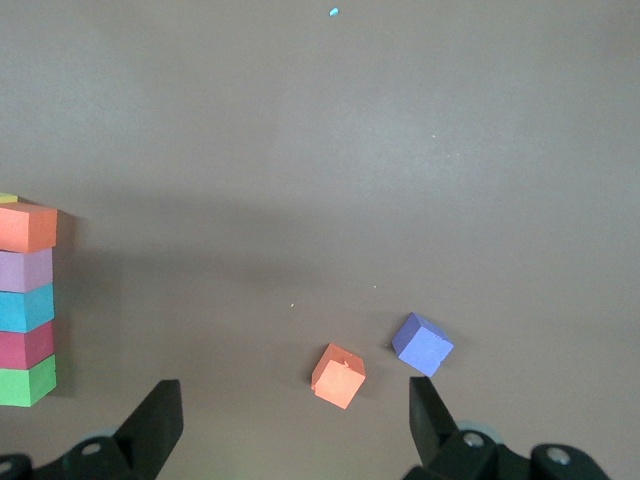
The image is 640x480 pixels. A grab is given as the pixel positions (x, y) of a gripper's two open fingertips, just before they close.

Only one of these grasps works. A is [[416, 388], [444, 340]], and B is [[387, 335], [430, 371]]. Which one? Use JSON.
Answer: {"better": "B", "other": "finger_hits_object"}

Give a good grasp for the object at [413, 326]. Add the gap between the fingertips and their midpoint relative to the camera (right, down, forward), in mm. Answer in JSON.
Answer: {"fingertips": [[404, 365], [439, 320]], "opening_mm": 88, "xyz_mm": [151, 153, 584]}

